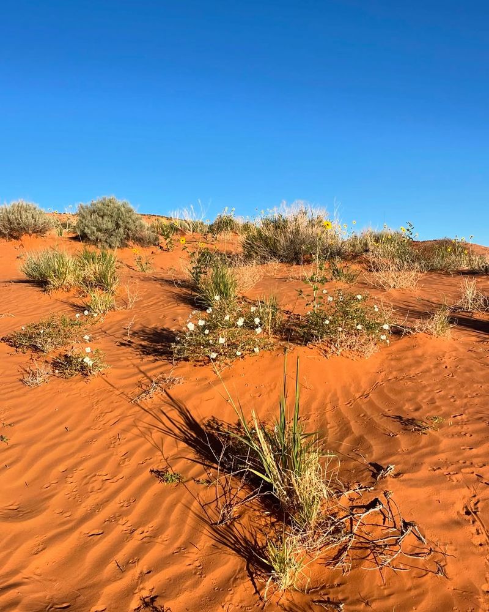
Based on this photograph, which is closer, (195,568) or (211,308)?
(195,568)

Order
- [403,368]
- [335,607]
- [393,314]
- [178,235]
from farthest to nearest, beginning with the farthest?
[178,235] > [393,314] > [403,368] > [335,607]

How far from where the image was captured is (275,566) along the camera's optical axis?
2.23m

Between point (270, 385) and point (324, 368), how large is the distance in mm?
654

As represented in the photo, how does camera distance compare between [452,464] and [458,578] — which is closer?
[458,578]

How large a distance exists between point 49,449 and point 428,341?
427cm

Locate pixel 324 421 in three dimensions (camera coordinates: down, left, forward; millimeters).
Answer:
(1048, -728, 3756)

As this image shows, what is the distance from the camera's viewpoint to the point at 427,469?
2.99 metres

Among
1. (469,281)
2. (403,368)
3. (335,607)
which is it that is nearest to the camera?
(335,607)

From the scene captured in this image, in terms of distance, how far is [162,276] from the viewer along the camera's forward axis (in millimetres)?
9758

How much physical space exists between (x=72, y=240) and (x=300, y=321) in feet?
36.2

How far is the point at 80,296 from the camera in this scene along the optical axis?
804 cm

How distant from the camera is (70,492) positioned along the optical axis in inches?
123

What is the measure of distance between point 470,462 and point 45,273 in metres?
8.17

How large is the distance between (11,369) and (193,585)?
3.92m

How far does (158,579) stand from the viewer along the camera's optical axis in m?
2.38

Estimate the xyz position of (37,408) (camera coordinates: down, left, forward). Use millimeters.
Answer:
(1055, 2133, 4277)

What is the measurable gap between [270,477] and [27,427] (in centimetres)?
253

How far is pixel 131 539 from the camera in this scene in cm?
267

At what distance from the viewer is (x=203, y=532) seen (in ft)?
8.78

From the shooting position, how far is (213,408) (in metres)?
4.04

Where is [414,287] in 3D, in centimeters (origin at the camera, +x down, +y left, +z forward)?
(-34, -307, 748)

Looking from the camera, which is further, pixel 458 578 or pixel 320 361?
pixel 320 361
